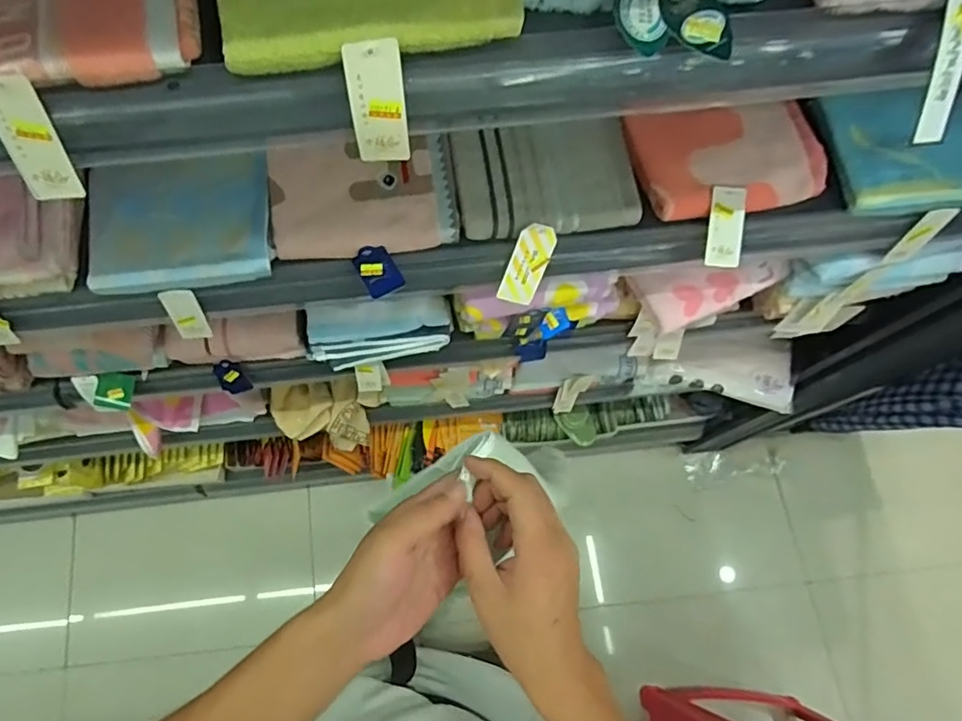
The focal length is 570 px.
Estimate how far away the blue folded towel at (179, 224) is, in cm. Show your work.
Opposite edges: (88, 224), (269, 224)
Real span ≈ 19.1 cm
Apparent span = 269 − 88 = 181 px
Depth = focal length × real span / apparent span = 570 × 19.1 / 181 = 60.1 cm
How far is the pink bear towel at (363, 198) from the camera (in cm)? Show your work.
Opposite edges: (270, 203), (453, 188)
Real span ≈ 19.4 cm
Apparent span = √((453 − 270)² + (203 − 188)²) = 184 px
Depth = focal length × real span / apparent span = 570 × 19.4 / 184 = 60.1 cm
